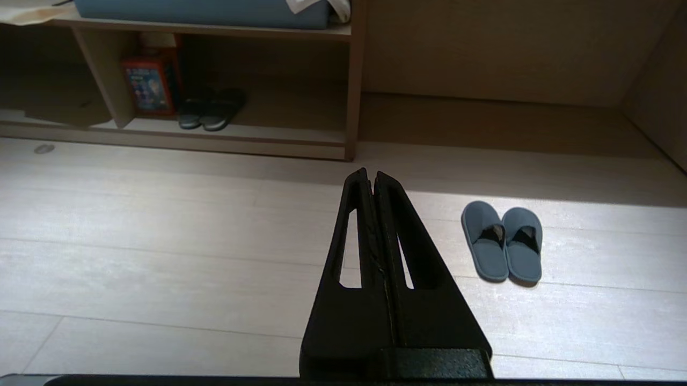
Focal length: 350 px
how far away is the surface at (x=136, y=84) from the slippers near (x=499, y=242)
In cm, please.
128.4
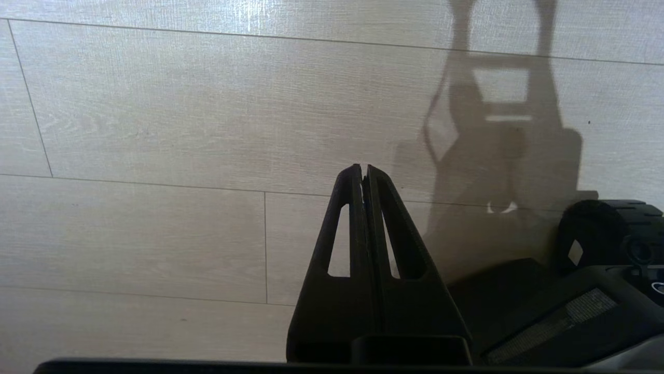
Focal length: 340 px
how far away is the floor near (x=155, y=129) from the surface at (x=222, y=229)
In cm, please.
16.2
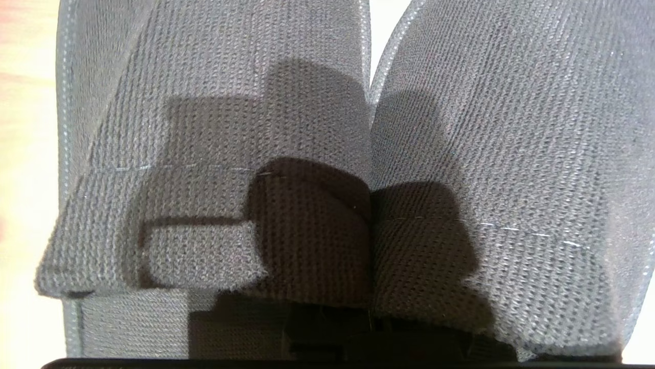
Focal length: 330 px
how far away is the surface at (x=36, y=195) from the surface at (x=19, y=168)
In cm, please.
3.5
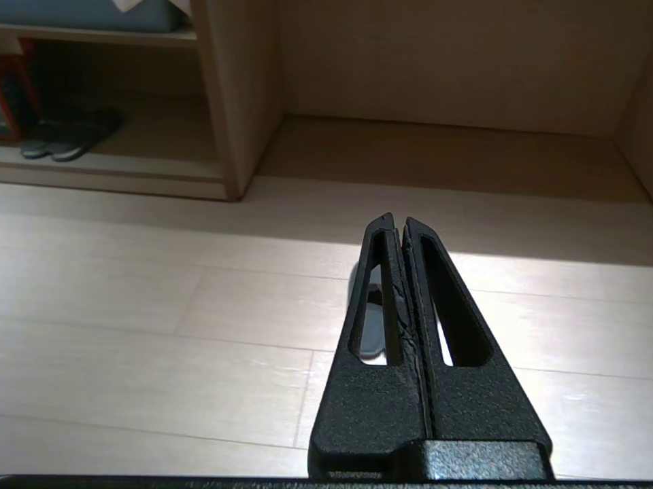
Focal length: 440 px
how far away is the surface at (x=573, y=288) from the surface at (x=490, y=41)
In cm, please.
82.0
